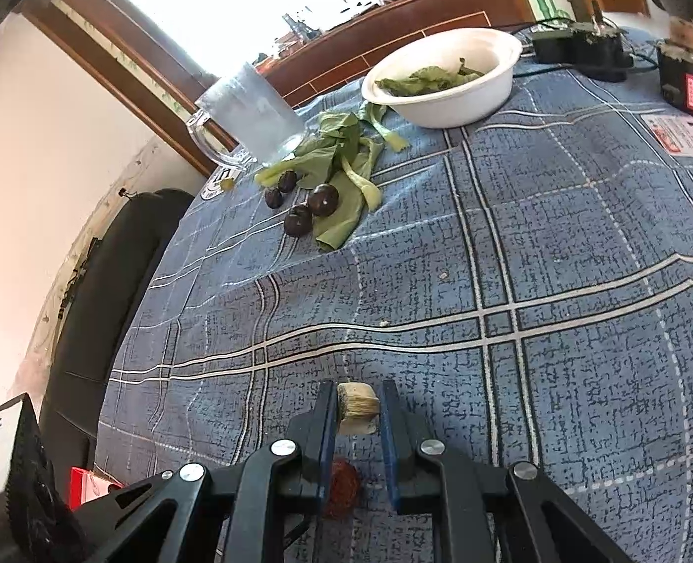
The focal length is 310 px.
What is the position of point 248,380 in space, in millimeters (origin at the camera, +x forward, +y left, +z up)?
(195, 68, -67)

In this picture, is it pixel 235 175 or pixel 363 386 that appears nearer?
pixel 363 386

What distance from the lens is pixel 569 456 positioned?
7.6cm

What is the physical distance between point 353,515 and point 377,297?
11.6 cm

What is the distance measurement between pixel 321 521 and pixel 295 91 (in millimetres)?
1071

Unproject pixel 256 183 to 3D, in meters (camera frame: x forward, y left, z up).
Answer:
(0.390, 0.122, 0.135)

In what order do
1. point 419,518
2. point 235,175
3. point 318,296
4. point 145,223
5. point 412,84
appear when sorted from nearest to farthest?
point 419,518 < point 318,296 < point 412,84 < point 235,175 < point 145,223

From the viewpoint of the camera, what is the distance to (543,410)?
0.306 feet

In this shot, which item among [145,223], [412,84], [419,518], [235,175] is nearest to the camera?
[419,518]

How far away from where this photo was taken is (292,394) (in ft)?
0.55

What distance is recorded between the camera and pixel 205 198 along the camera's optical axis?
489mm

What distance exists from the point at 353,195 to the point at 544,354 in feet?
0.58

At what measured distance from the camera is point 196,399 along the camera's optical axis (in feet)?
0.70

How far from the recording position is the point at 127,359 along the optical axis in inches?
13.99

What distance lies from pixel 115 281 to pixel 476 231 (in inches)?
46.68

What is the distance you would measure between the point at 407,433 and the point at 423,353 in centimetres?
5.9

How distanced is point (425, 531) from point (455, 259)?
13.3cm

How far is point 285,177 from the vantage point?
308mm

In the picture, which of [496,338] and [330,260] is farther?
[330,260]

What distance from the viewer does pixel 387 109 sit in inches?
12.07

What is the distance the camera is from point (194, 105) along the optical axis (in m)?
0.99

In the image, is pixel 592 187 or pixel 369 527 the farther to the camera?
pixel 592 187

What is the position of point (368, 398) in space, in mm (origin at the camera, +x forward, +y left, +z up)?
(108, -8, -43)
